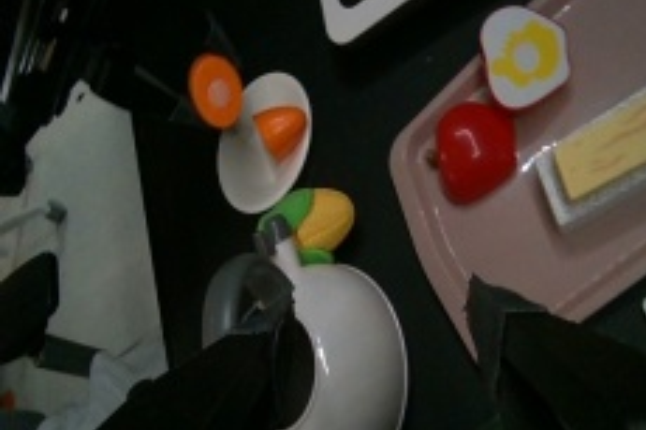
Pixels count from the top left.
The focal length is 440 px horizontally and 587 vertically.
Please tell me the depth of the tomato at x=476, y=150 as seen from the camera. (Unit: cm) The tomato at x=476, y=150 lies at roughly 28.2 cm from the camera.
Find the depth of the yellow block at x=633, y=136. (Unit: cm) Along the camera's viewing axis, the yellow block at x=633, y=136 is 23.0 cm out.
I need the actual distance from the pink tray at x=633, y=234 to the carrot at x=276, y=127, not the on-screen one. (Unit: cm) In the real scene, the pink tray at x=633, y=234 and the carrot at x=276, y=127 are separated by 26.7 cm, point to point.
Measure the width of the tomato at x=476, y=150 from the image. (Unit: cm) A gripper closing on the tomato at x=476, y=150 needs an opening of about 5.2 cm.
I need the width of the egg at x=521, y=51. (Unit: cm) The breadth of the egg at x=521, y=51 is about 4.7 cm.
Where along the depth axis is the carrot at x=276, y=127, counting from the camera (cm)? The carrot at x=276, y=127 sits 37.1 cm from the camera.
